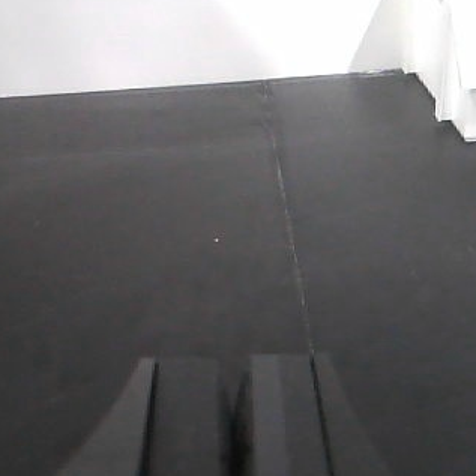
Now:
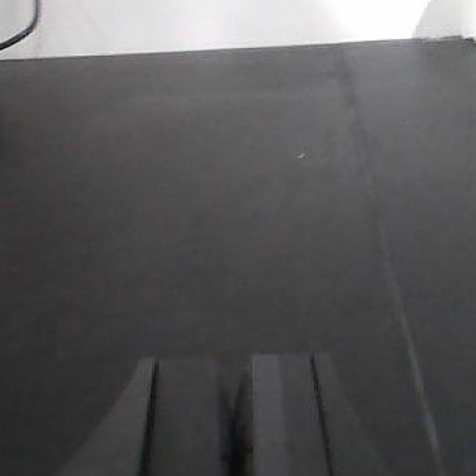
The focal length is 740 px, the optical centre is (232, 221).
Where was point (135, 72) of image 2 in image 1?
[29, 120]
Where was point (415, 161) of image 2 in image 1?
[355, 244]
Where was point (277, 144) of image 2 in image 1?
[189, 221]
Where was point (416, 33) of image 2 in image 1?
[352, 68]
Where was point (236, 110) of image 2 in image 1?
[144, 171]
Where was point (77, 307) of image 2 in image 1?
out of view
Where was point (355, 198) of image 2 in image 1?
[282, 303]
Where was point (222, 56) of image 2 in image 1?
[133, 97]
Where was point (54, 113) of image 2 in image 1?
out of view
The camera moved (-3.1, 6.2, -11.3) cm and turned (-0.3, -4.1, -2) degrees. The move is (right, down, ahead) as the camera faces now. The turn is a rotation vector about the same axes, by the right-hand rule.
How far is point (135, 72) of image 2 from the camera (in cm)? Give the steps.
Match in image 1: (29, 120)
Lens distortion: small
With the camera's turn undone = (29, 120) rotated by (0.3, 4.1, 2) degrees = (88, 112)
Parallax in x = 88 - 135 = -47 px
Pixels from centre = 88 - 232 = -144 px
Depth = (focal length × move right - pixels from centre × move ahead) / parallax = (740 × (-3.1) - (-144) × (-11.3)) / (-47) = (-2294 - 1627.2) / (-47) = -3921.2 / (-47) = 83.4 cm
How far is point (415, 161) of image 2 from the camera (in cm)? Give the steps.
Match in image 1: (355, 244)
Lens distortion: small
With the camera's turn undone = (355, 244) rotated by (0.3, 4.1, 2) degrees = (409, 246)
Parallax in y = 246 - 161 = 85 px
Pixels from centre = 246 - 221 = 25 px
Depth = (focal length × move down - pixels from centre × move ahead) / parallax = (740 × 6.2 - 25 × (-11.3)) / 85 = (4588 - (-282.5)) / 85 = 4870.5 / 85 = 57.3 cm
